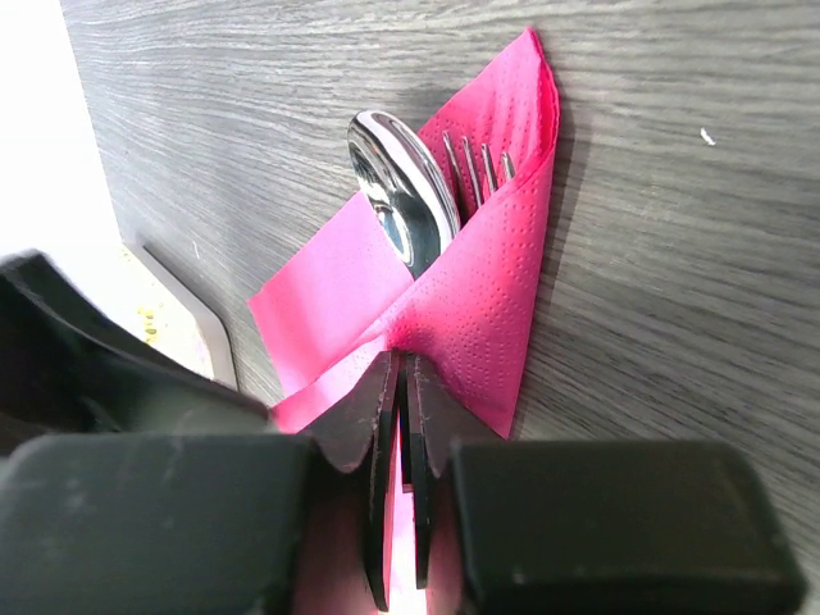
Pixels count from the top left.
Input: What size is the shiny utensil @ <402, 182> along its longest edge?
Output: Around 37 mm.
